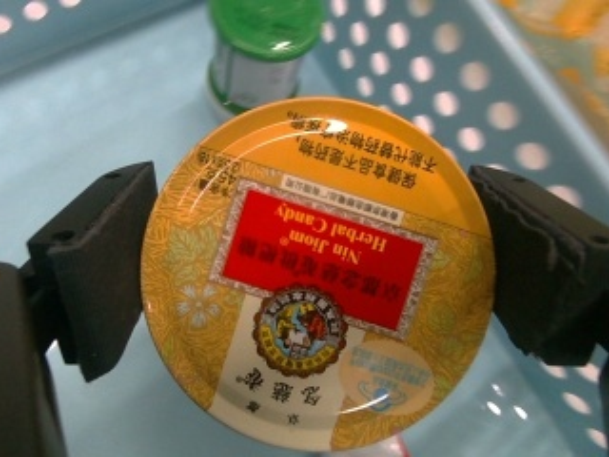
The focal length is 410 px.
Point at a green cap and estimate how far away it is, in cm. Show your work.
Pixel: (269, 27)
Opposite edges: (217, 30), (318, 30)
Size in the image = 318 - 217 = 101 px
Actual size ≈ 3.4 cm
Depth = focal length * actual size / size in the image = 410 * 3.4 / 101 = 13.8 cm
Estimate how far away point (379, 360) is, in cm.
7.3
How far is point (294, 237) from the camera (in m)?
0.074
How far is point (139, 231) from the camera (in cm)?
8.4
